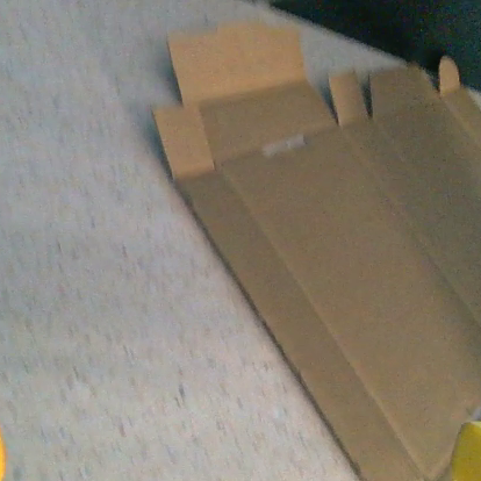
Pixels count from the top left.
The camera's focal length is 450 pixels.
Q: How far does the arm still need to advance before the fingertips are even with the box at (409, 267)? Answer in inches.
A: roughly 11.6 in
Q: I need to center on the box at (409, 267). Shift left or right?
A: right
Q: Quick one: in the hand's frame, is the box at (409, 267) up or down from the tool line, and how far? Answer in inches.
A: down 3.9 in
